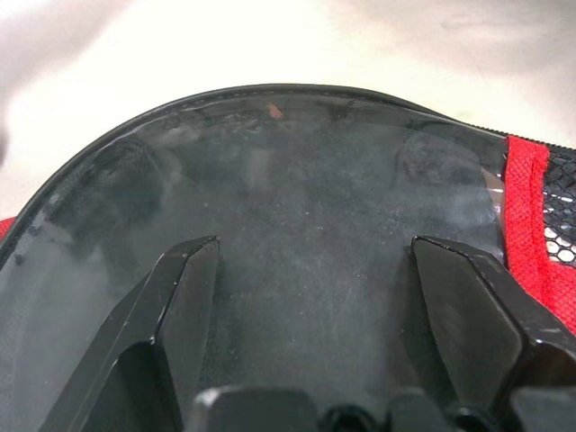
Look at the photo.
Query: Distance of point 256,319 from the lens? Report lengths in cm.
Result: 10.2 centimeters
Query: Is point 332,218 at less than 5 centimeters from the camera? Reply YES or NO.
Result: NO
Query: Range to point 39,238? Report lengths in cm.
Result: 11.9 centimeters
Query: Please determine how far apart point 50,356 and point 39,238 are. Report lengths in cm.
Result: 4.2 centimeters
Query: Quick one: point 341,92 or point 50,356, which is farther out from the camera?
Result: Point 341,92
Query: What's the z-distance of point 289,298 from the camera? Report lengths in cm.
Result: 10.4 centimeters
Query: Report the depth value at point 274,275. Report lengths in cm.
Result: 10.8 centimeters
